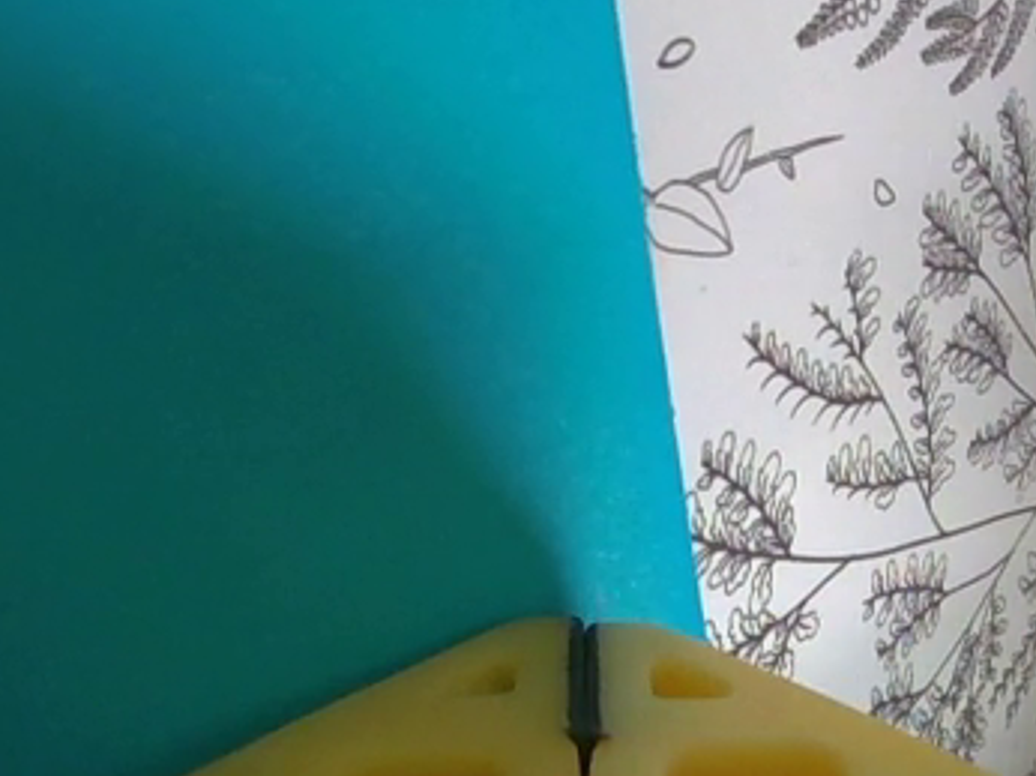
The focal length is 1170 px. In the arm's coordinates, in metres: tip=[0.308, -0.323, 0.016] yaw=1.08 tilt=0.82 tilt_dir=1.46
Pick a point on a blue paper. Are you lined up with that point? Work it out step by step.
Blue paper: at (124, 340)
Where the gripper would land if lowered vertically: (556, 668)
Gap right in the picture ≈ -0.034 m
Gap up in the picture ≈ 0.034 m
Picture right, in the arm's axes = (cos(yaw), sin(yaw)) = (cos(1.08), sin(1.08)) = (0.471, 0.882)
Picture up, in the arm's axes = (-sin(yaw), cos(yaw)) = (-0.882, 0.471)
Move = gap right × picture right + gap up × picture up = -0.034 × (0.471, 0.882) + 0.034 × (-0.882, 0.471) = (-0.046, -0.014) m
Target = tip + move = (0.308, -0.323) + (-0.046, -0.014) = (0.262, -0.337) m
Length of the move = √((-0.046)² + (-0.014)²) = 0.048 m
Lined up (within 0.02 m)? 0.048 ≥ 0.02, so no
